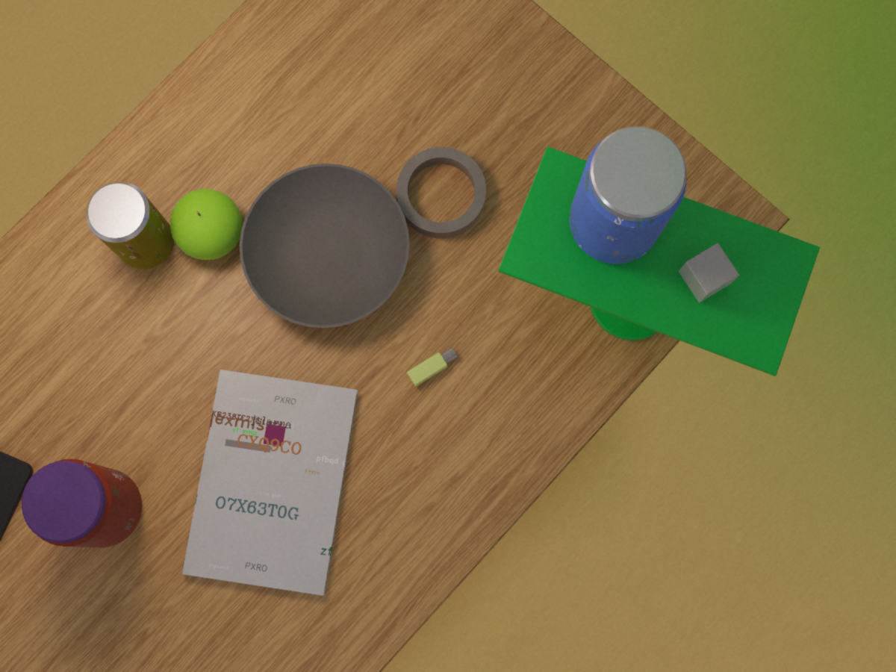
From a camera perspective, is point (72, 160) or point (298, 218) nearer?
point (298, 218)

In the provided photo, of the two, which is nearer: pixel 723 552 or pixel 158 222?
pixel 158 222

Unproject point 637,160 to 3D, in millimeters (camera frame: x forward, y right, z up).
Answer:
(1011, 161, 149)

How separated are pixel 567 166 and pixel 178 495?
1.796 ft

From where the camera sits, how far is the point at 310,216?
1.344 meters

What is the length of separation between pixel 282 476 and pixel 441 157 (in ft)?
1.300

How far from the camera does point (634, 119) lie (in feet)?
4.501

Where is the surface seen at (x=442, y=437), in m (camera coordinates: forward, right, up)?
(1.303, -0.006, -0.112)

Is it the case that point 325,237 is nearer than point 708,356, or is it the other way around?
point 325,237

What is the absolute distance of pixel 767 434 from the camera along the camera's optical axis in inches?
81.63

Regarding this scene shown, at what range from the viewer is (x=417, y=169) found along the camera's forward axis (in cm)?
134.4

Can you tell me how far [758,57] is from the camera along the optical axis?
220.4 cm

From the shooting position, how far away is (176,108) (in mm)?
1374

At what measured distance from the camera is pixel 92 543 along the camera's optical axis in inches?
46.97

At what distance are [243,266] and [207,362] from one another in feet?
0.385

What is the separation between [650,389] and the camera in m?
2.088

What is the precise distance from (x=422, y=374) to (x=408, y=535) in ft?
0.575
